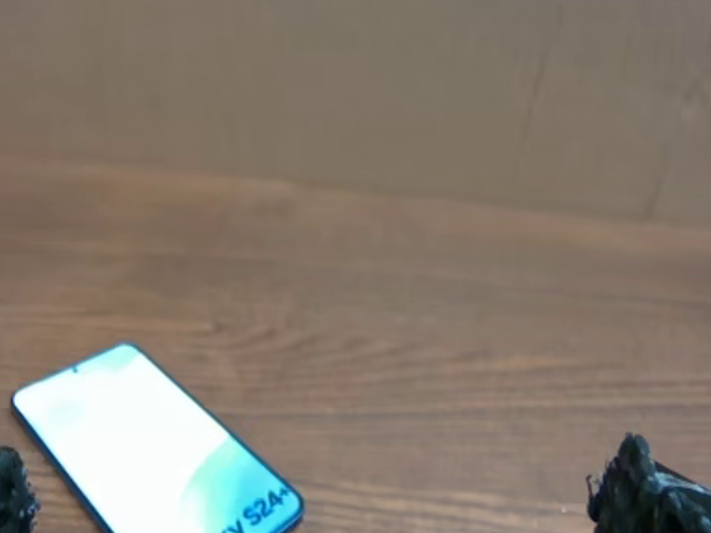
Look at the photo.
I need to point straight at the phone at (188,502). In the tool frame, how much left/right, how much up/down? 6 centimetres left and 14 centimetres down
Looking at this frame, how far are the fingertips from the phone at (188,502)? 20 centimetres
